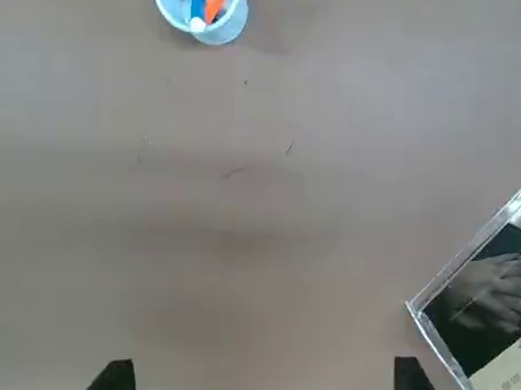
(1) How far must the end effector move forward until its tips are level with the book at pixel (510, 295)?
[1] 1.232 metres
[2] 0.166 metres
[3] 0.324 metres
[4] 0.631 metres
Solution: 3
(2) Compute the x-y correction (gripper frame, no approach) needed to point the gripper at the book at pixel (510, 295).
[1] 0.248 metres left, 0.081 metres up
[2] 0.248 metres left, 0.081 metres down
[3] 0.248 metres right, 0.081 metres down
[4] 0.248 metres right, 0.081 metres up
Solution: 3
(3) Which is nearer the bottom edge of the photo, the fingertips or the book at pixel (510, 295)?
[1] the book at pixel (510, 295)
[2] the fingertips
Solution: 2
